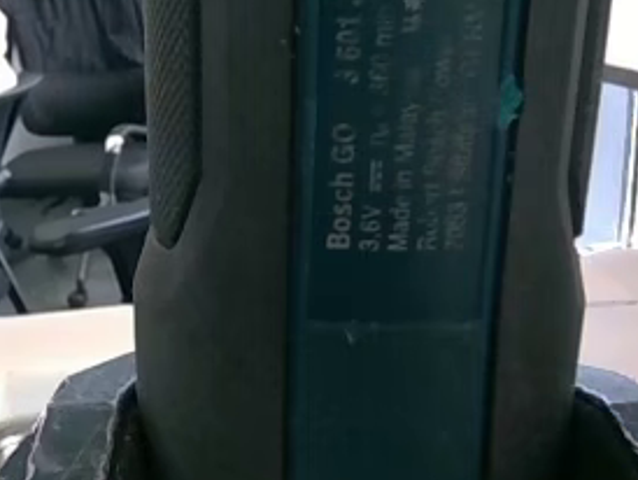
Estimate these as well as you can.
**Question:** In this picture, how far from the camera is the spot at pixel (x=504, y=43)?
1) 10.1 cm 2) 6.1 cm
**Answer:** 2

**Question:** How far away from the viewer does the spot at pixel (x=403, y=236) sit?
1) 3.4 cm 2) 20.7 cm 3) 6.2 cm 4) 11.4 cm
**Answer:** 3

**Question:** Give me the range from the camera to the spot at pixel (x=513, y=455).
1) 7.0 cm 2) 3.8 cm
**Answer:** 1

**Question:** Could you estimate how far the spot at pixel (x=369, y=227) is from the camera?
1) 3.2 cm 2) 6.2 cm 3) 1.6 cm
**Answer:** 2

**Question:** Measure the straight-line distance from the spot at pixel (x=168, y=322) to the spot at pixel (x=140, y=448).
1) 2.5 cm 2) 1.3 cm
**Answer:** 2

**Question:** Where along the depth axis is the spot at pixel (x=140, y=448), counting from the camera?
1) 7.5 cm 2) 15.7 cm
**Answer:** 1

